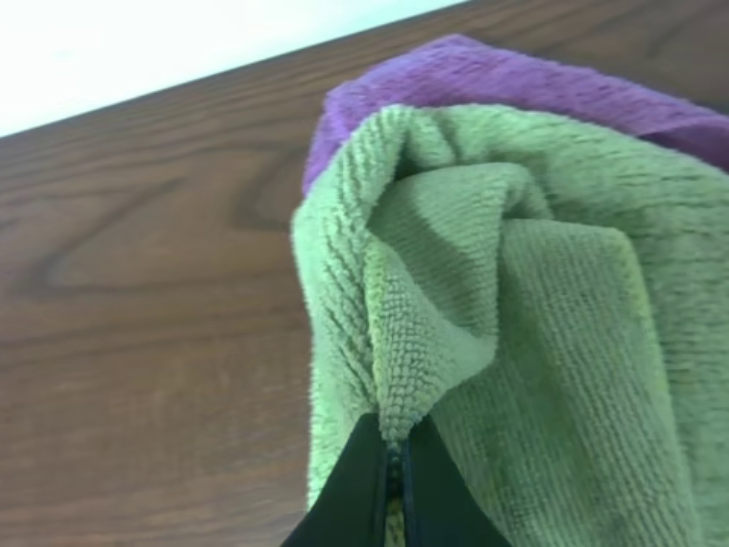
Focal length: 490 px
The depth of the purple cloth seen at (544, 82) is sixteen centimetres.
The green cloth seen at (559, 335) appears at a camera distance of eleven centimetres.
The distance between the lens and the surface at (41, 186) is thirty-one centimetres.
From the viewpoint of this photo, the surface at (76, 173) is thirty centimetres away.
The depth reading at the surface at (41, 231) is twenty-nine centimetres.
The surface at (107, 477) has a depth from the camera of twenty-four centimetres.
